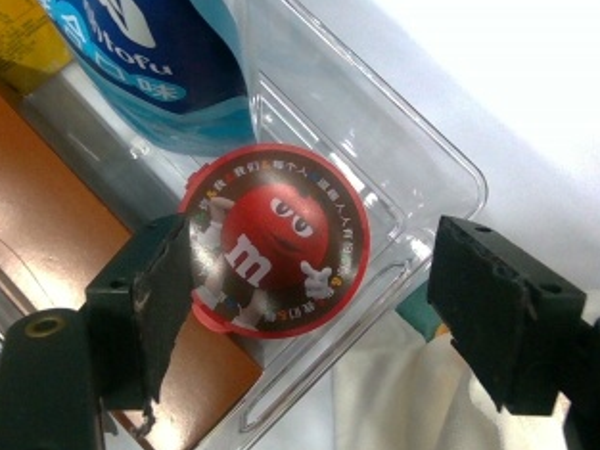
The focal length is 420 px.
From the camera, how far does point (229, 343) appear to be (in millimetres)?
149

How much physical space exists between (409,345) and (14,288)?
0.16m

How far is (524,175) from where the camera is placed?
236mm

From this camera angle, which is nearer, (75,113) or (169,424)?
(169,424)

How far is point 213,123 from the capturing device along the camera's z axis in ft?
0.48

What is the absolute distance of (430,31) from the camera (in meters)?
0.24

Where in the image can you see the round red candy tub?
(276,242)

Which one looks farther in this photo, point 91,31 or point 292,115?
point 292,115

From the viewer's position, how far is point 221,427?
15.6cm

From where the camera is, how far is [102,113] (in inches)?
8.49

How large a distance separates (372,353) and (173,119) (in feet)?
0.44

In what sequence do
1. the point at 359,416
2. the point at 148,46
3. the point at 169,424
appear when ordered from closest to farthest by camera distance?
the point at 148,46, the point at 169,424, the point at 359,416

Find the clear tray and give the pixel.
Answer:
(439, 177)

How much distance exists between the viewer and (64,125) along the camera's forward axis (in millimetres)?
213

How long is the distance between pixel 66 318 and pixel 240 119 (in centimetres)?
10.2

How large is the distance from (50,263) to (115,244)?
0.080 feet

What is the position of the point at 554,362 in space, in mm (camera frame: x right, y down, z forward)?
(42, 23, 72)

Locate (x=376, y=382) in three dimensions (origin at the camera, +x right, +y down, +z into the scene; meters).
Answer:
(0.034, 0.070, 0.188)

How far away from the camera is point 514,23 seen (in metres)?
0.25
